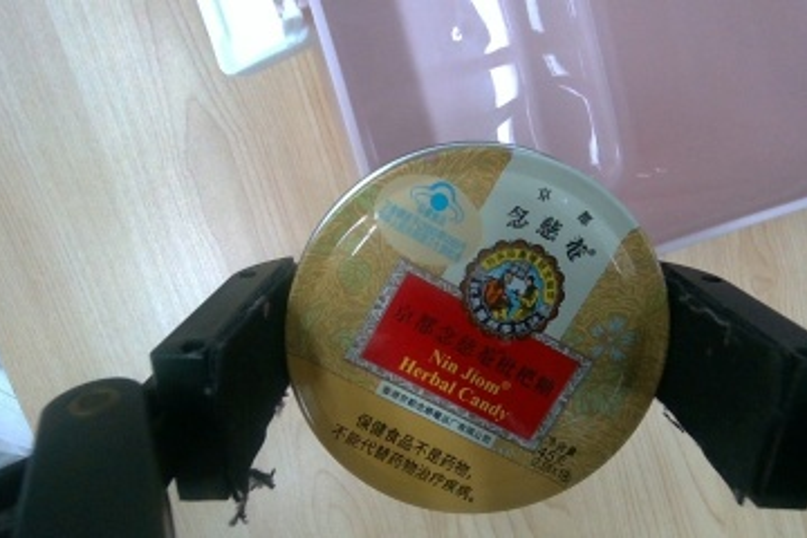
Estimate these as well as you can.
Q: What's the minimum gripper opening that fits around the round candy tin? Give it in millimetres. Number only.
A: 65
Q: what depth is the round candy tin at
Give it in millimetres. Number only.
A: 82
